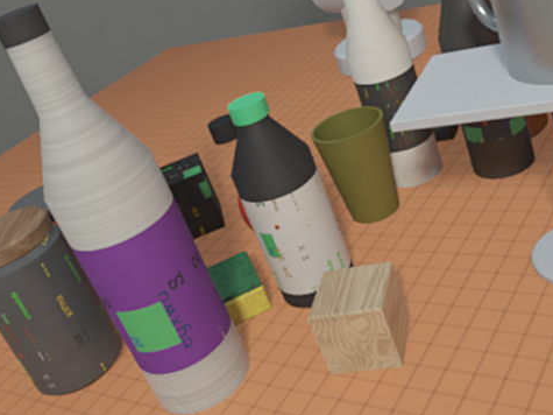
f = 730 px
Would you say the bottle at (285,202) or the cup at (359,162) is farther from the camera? The cup.
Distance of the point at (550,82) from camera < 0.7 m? Yep.
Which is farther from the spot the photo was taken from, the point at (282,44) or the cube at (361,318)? The point at (282,44).
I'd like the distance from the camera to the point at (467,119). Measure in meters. Approx. 0.453 m.
